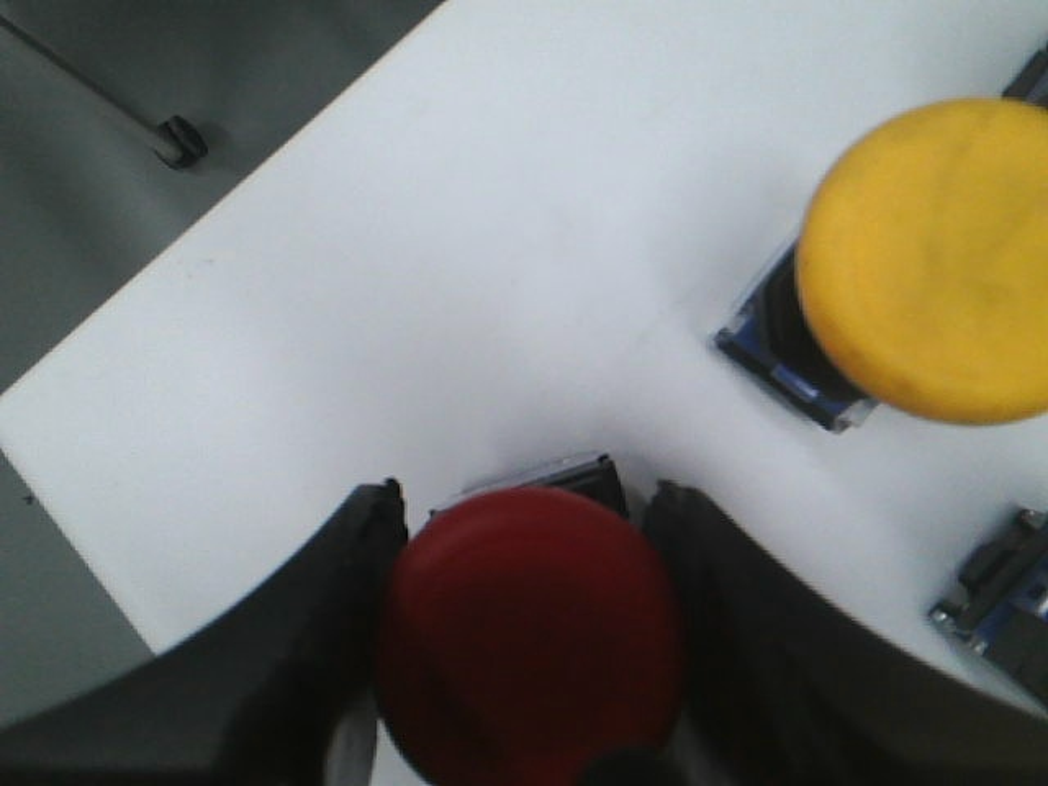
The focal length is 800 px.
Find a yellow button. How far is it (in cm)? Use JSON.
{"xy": [922, 252], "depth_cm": 9.1}
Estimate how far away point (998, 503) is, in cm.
16.0
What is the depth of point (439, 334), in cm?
17.3
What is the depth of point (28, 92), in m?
0.990
